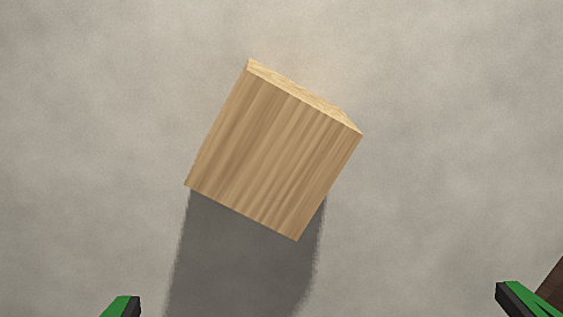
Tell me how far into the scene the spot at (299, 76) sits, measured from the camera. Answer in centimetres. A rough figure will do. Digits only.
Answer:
26
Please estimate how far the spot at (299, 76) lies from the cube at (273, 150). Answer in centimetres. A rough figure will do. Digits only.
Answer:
7
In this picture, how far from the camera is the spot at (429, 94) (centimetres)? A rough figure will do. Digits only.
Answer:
27
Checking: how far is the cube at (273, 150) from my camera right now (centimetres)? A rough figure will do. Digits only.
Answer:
21
